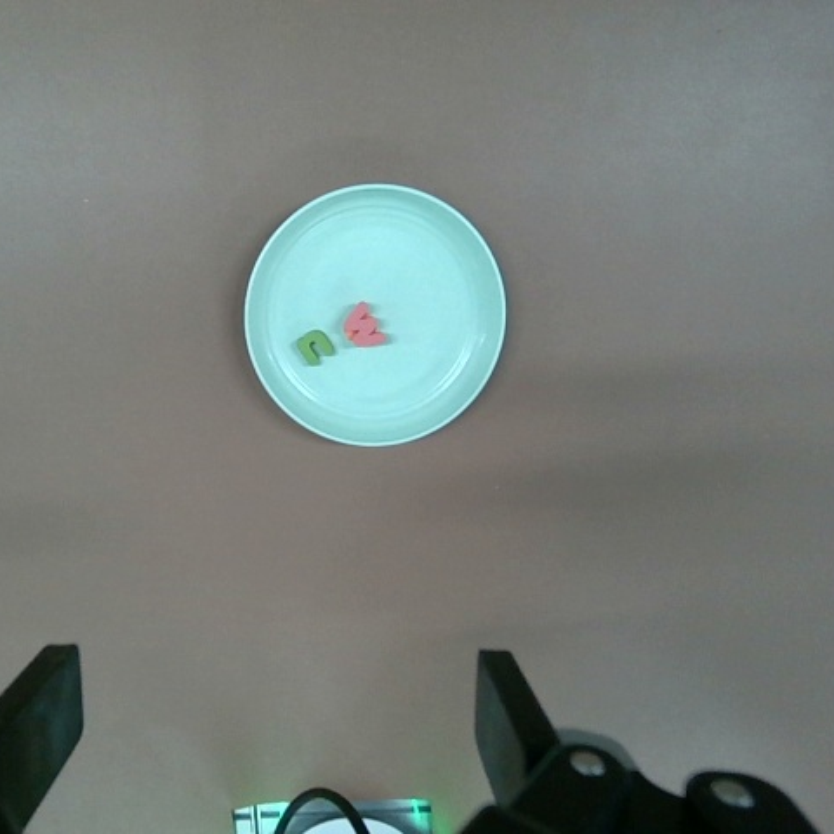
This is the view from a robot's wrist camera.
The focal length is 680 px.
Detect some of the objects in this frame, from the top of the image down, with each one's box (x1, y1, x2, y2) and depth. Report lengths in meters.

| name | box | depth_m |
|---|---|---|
| light green plate | [245, 184, 506, 447] | 0.522 |
| green letter | [297, 330, 335, 365] | 0.533 |

